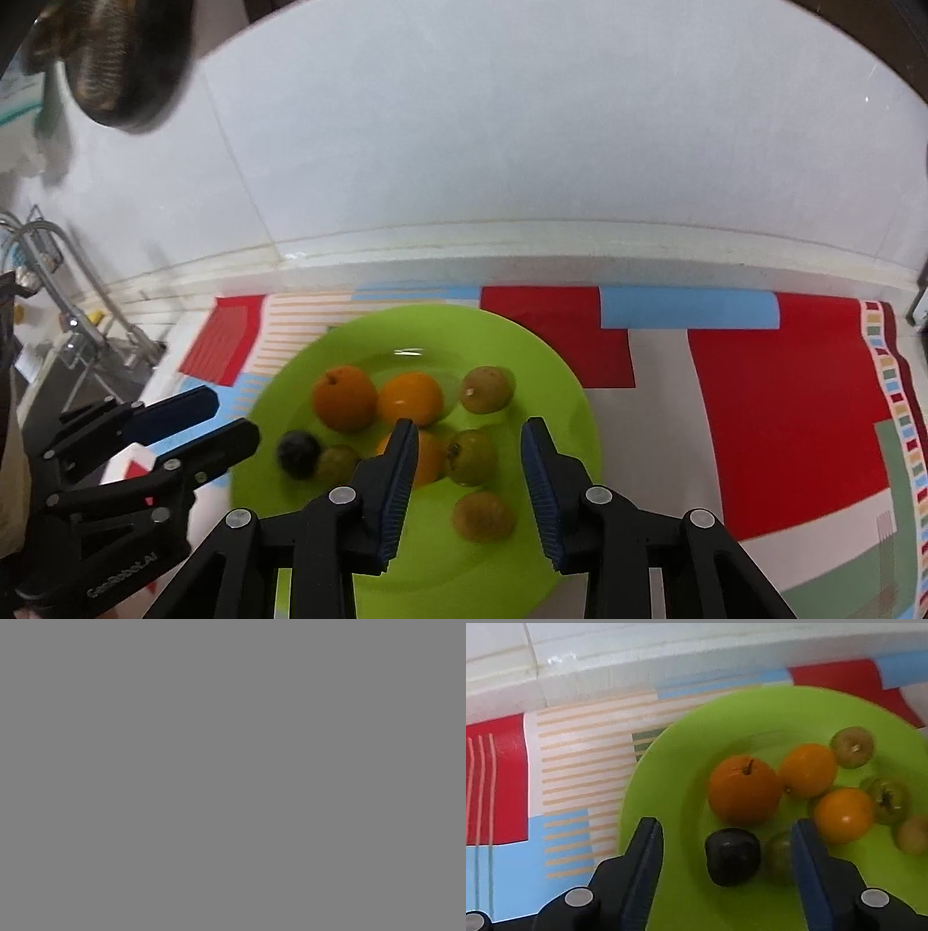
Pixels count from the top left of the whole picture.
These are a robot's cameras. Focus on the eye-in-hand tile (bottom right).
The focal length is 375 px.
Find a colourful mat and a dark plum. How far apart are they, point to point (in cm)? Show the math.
Colourful mat: pixel (475, 781), depth ~ 21.3 cm
Dark plum: pixel (733, 858), depth ~ 17.0 cm
Offset across the image ~ 17.7 cm
Depth offset = 21.3 - 17.0 = 4.3 cm
Total distance = sqrt(offset across the image**2 + depth offset**2) = sqrt(17.7**2 + 4.3**2) = 18.2 cm
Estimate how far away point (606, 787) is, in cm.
22.6
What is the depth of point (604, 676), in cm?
25.2
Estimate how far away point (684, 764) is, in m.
0.22
